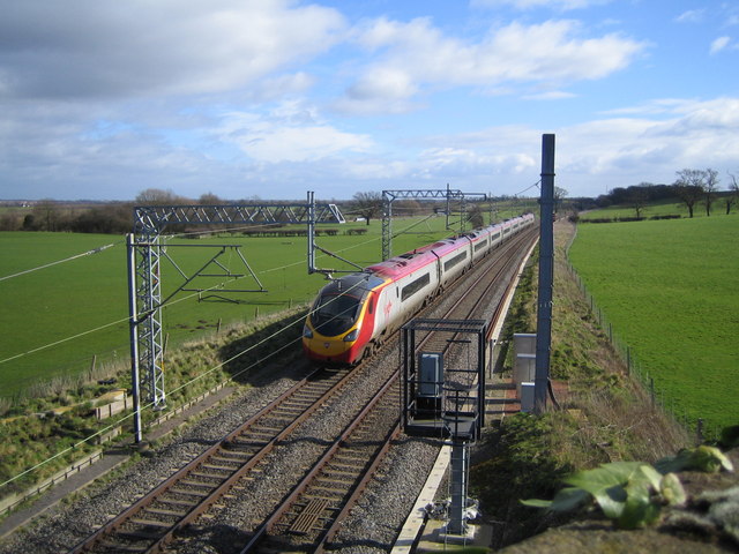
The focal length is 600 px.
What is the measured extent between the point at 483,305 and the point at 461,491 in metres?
20.8

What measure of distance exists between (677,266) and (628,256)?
8001mm

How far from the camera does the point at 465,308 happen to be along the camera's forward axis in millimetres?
28922

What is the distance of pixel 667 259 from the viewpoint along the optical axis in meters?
58.3

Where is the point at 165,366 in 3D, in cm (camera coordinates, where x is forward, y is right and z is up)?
(1884, -640, -281)

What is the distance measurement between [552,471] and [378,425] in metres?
5.14

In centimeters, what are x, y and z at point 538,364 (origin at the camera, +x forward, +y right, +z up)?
(1385, 390, -201)

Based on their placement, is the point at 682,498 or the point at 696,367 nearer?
the point at 682,498

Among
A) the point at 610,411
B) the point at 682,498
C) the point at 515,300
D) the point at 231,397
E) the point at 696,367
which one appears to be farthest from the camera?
the point at 515,300

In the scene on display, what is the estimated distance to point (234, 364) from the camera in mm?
20047

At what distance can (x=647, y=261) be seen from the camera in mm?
57156

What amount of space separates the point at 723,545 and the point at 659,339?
27.4m

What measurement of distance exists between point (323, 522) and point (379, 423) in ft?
15.7

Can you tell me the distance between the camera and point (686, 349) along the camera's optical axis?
26.3m

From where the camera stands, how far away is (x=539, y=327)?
45.1ft

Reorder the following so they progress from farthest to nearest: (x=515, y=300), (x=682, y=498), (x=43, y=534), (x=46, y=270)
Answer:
(x=46, y=270) > (x=515, y=300) > (x=43, y=534) > (x=682, y=498)

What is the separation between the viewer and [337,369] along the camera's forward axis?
19.9 metres

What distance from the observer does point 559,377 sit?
18.8m

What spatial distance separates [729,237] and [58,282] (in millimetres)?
71899

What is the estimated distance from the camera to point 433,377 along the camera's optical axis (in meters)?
11.2

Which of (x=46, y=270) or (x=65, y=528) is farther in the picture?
(x=46, y=270)

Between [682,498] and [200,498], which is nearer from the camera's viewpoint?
[682,498]

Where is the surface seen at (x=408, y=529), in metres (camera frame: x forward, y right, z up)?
(10.06, 0.65, -4.23)
